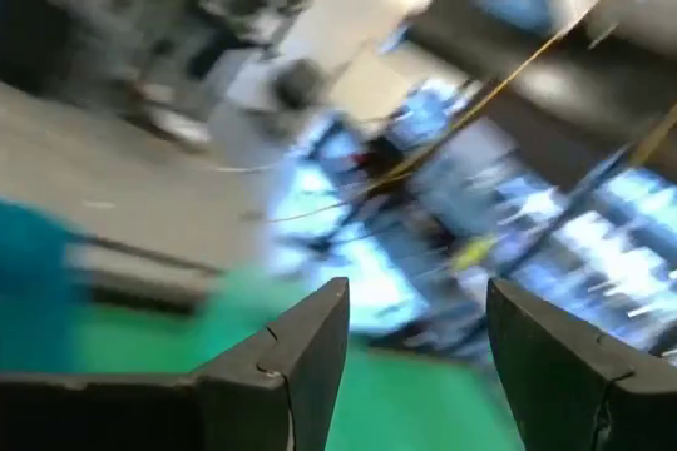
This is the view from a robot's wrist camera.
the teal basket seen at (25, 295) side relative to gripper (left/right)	left
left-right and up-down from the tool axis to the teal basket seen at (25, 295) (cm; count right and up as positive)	(-21.6, -6.3)
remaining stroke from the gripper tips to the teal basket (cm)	11.4
